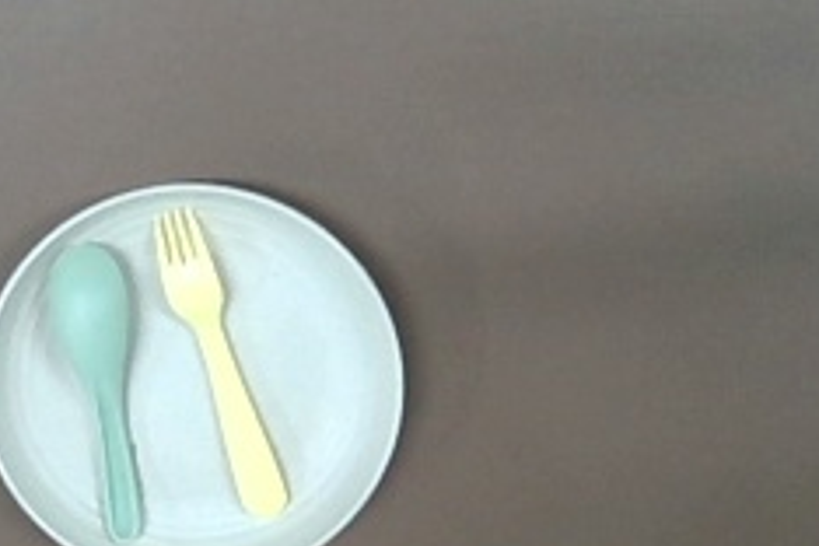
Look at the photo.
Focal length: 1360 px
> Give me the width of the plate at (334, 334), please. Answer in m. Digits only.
0.200
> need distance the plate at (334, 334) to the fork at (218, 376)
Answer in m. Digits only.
0.059
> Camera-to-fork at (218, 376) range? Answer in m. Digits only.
0.651
